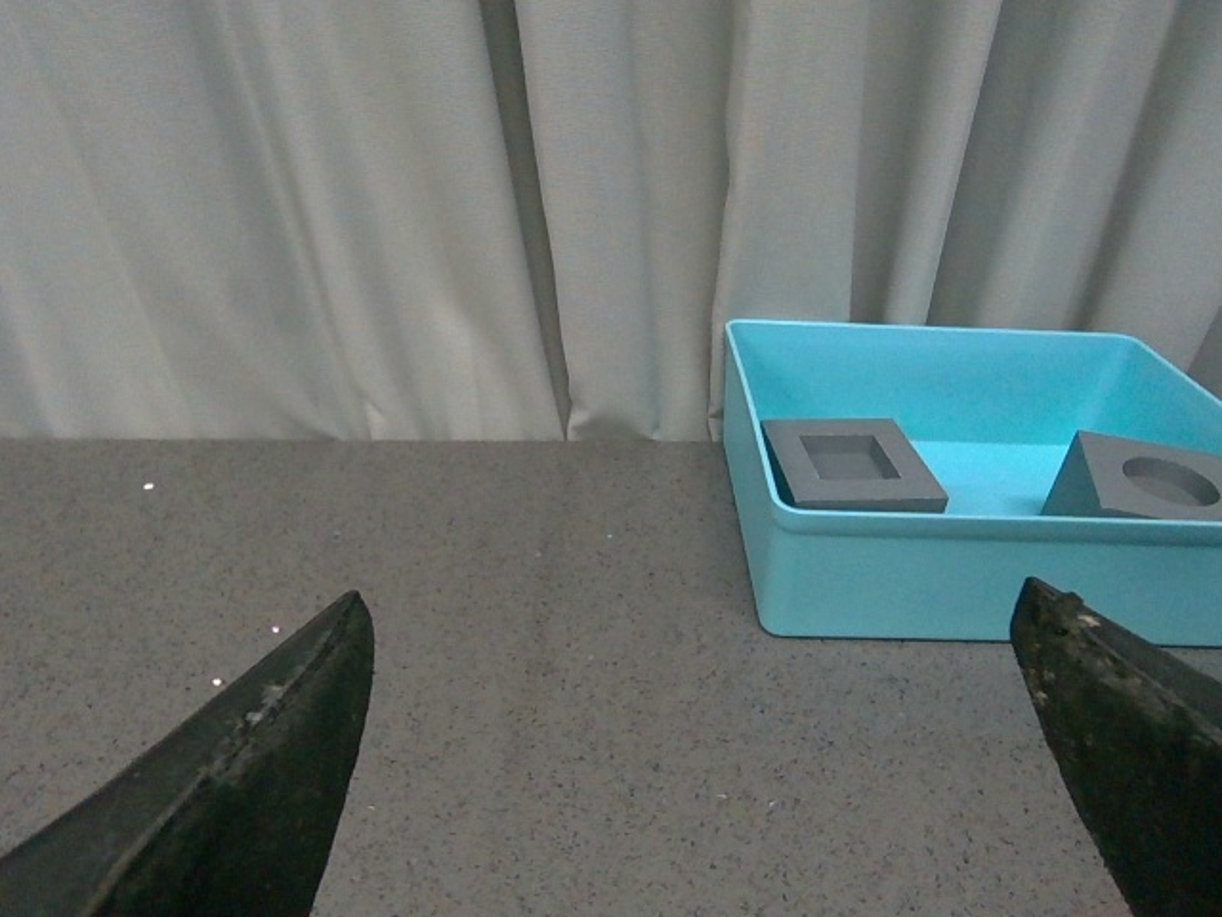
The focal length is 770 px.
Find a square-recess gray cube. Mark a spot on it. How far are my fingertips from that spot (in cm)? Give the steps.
Where the fingertips would meet: pixel (687, 608), depth ≈ 10.2 cm
Square-recess gray cube: pixel (837, 463), depth ≈ 47.4 cm
Ahead = object depth - fingertip depth = 47.4 - 10.2 = 37.2 cm
Right of the fingertips ≈ 13.1 cm
Down from the fingertips ≈ -2.2 cm
Distance = sqrt(ahead^2 + right^2 + down^2) = sqrt(37.2^2 + 13.1^2 + (-2.2)^2) = 39.5 cm
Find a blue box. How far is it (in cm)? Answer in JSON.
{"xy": [871, 583], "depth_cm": 41.6}
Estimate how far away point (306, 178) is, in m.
0.514
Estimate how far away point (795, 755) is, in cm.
38.3
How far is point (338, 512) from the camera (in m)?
0.547
